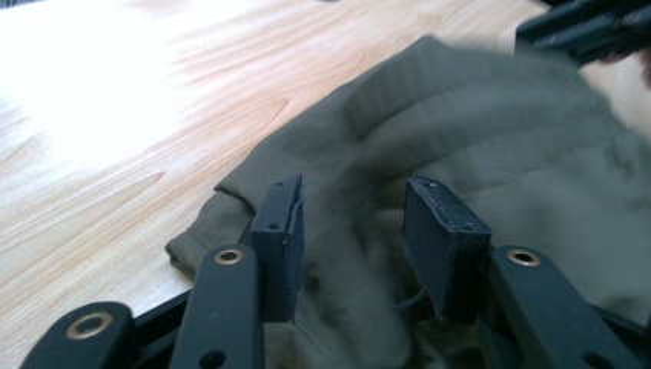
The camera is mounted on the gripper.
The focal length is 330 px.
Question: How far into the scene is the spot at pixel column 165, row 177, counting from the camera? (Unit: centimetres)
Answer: 18.6

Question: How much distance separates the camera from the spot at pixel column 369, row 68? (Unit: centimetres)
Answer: 27.8

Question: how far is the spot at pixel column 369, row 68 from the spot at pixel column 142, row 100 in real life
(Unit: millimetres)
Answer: 173

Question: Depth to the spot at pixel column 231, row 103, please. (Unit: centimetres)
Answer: 22.6

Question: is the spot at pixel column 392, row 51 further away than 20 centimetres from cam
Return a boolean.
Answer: True

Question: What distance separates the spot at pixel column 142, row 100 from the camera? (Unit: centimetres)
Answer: 21.2

